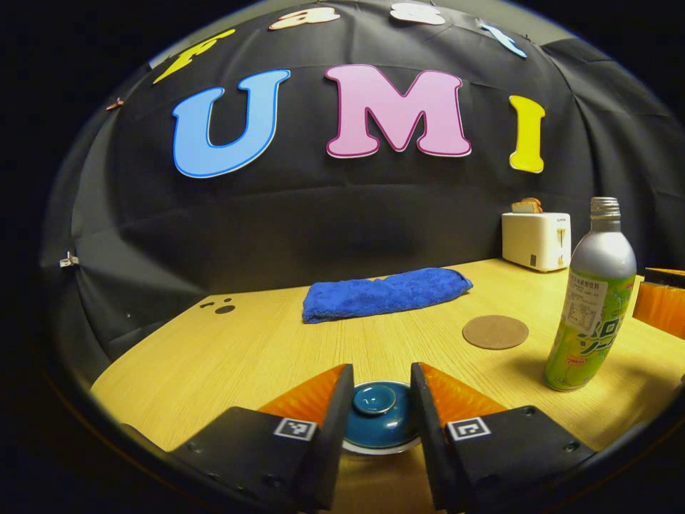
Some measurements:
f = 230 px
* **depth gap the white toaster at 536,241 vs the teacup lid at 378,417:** 31.5 centimetres
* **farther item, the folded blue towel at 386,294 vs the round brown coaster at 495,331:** the folded blue towel
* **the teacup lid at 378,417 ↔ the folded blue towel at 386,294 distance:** 32.7 centimetres
